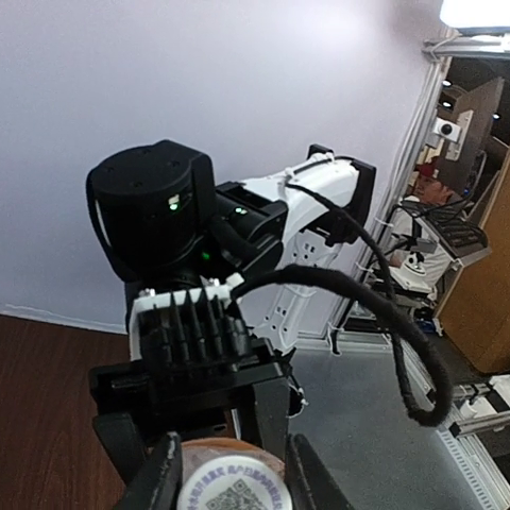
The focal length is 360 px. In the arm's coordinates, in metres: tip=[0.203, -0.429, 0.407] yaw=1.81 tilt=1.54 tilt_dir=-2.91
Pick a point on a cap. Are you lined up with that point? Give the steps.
Cap: pixel (233, 491)
Going straight down, the gripper lands: below the image
Gap right in the image: about 0.000 m
Gap up in the image: about -0.014 m, ignoring height (the point only appears above the landing spot because of the viewpoint)
Image right, in the arm's axes = (cos(yaw), sin(yaw)) = (cos(1.81), sin(1.81)) = (-0.237, 0.972)
Image up, in the arm's axes = (-sin(yaw), cos(yaw)) = (-0.972, -0.237)
Move = gap right * image right + gap up * image up = 0.000 * (-0.237, 0.972) + (-0.014) * (-0.972, -0.237) = (0.014, 0.003) m
Target = tip + move = (0.203, -0.429) + (0.014, 0.003) = (0.217, -0.426) m
Length of the move = sqrt(0.014^2 + 0.003^2) = 0.014 m
Lined up (within 0.02 m)? 0.014 < 0.02, so yes
